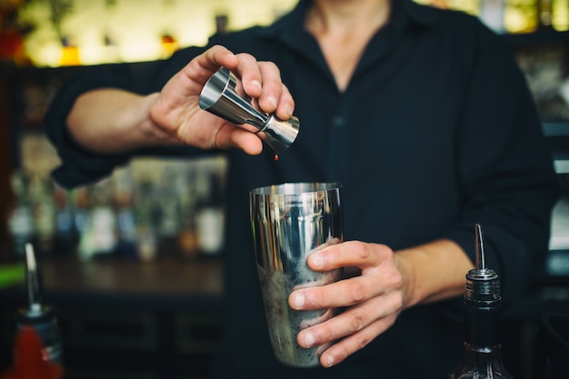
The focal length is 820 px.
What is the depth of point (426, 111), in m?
1.168
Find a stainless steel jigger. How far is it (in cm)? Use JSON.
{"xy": [246, 112], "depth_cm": 79.3}
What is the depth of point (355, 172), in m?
1.161
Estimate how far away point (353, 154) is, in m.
1.167
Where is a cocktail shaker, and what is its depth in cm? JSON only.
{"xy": [289, 254], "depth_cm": 77.4}
